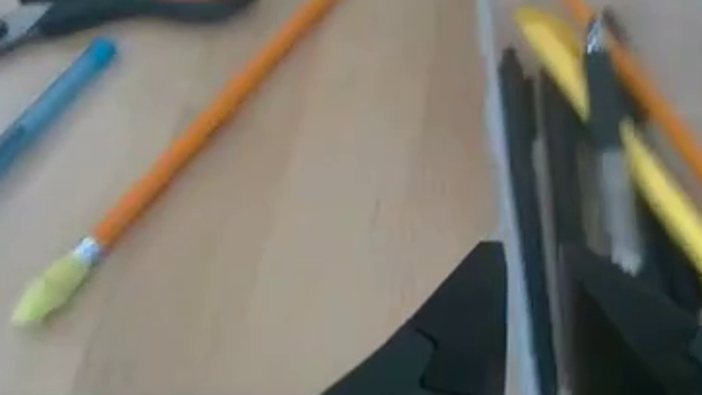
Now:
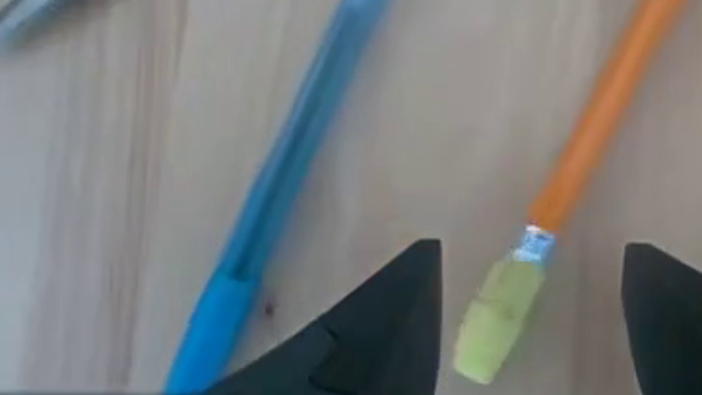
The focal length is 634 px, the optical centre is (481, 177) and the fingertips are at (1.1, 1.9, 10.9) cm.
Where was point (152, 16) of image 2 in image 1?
out of view
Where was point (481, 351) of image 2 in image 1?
[31, 306]
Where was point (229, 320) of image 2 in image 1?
out of view
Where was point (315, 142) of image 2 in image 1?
out of view
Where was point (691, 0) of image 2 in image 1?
[225, 129]
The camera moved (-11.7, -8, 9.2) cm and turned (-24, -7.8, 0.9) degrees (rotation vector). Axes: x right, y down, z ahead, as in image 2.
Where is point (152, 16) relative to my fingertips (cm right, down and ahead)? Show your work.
Same point in image 1: out of view, so can't triangulate
Depth ≈ 15.3 cm
Right of the camera = (x − centre x) × depth / focal length = (152 − 481) × 15.3 / 634 = -7.9 cm
Down from the camera = (y − centre y) × depth / focal length = (16 − 177) × 15.3 / 634 = -3.9 cm
Offset = (right, down, depth) − fingertips = (-7.9, -3.9, 15.3) − (1.1, 1.9, 10.9) = (-9.0, -5.8, 4.4) cm
Between the fingers? no
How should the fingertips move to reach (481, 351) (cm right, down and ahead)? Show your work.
Same point in image 1: (31, 306)
Lens distortion: small
Corrected for the turn = (31, 306) rotated by (24, 7.8, -0.9) degrees = (150, 42)
Parallax in x = 150 − 481 = -331 px
Pixels from centre = 150 − 481 = -331 px
Depth = (focal length × move right − pixels from centre × move ahead) / parallax = (634 × (-11.7) − (-331) × 9.2) / (-331) = (-7417.8 − (-3045.2)) / (-331) = -4372.6 / (-331) = 13.2 cm
Right of the camera = (x − centre x) × depth / focal length = (481 − 481) × 13.2 / 634 = 0.0 cm
Down from the camera = (y − centre y) × depth / focal length = (351 − 177) × 13.2 / 634 = 3.6 cm
Offset = (right, down, depth) − fingertips = (0.0, 3.6, 13.2) − (1.1, 1.9, 10.9) = (-1.1, 1.7, 2.3) cm
Between the fingers? no
